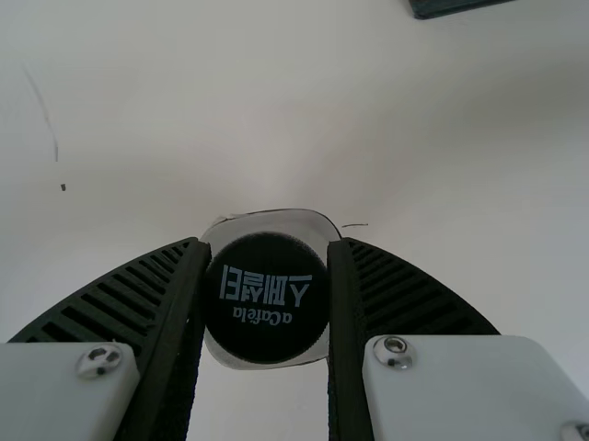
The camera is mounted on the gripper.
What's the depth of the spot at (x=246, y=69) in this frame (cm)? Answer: 33.6 cm
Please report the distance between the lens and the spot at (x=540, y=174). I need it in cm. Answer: 31.7 cm
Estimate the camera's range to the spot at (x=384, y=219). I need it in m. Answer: 0.309 m
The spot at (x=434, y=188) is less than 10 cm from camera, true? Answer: no
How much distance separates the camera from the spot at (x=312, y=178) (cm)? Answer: 31.5 cm
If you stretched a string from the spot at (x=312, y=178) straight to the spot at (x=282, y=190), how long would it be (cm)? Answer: 2.8 cm
